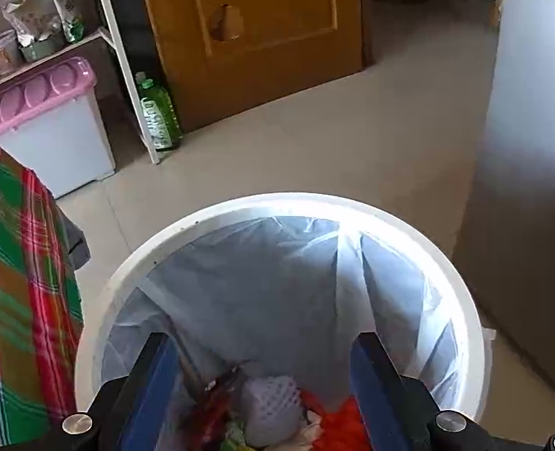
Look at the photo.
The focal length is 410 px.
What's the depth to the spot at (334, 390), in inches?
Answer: It's about 14.4 in away.
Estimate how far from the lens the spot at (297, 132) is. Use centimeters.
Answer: The depth is 124.6 cm.
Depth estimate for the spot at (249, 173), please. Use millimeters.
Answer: Approximately 1117 mm.
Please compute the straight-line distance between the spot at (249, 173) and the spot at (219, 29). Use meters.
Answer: Best guess: 0.466 m.
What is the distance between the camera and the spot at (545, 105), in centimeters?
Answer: I'd estimate 42.1 cm.
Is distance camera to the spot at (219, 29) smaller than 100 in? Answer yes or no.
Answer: yes
